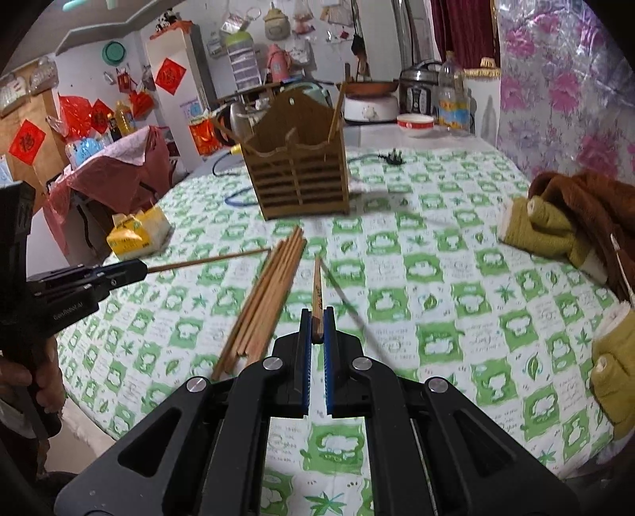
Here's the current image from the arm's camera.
How far are the point at <149, 303> and the point at <161, 288> from each other? (Unit: centimetres) Round it. Reply in plain English.

Approximately 3 cm.

How far are the point at <372, 108> and the point at <488, 154> from each other? (Unit: centimetres) Round it. Reply in plain English.

Approximately 47 cm.

How far are the point at <357, 45> and the point at <208, 112> from each other? (Unit: centimetres) Round it. Reply in plain English.

Approximately 149 cm.

Of the point at <149, 303> and the point at <357, 45>, which has the smaller depth? Reply in plain English.

The point at <149, 303>.

Guess how far the point at <372, 108> is from the lens. (Unit: centimetres) Round it. Reply in plain English.

About 77 cm.

